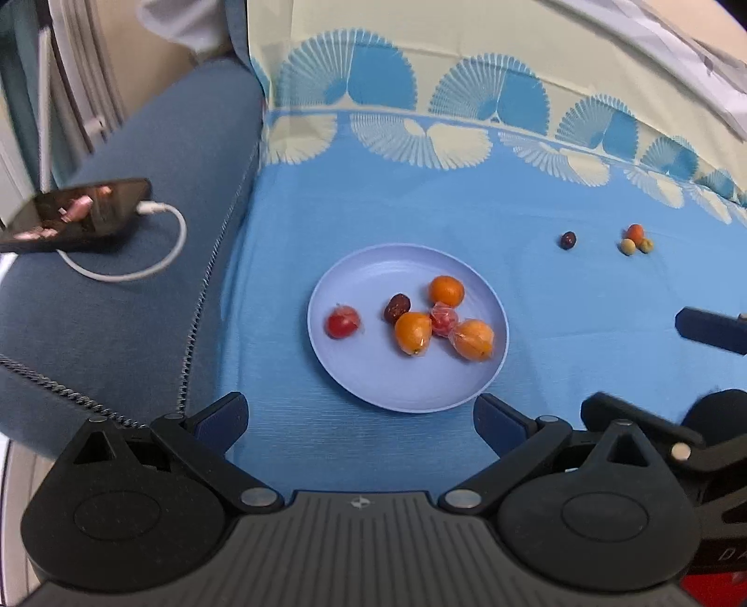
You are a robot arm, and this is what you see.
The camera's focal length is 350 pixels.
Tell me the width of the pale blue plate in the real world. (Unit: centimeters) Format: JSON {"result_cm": 19.8}
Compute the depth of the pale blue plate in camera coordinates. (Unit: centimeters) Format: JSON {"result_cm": 32.3}
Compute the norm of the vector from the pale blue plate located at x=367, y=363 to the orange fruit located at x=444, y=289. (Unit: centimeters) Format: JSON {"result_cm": 11.0}
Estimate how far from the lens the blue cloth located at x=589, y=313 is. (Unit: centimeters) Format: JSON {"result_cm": 37.2}
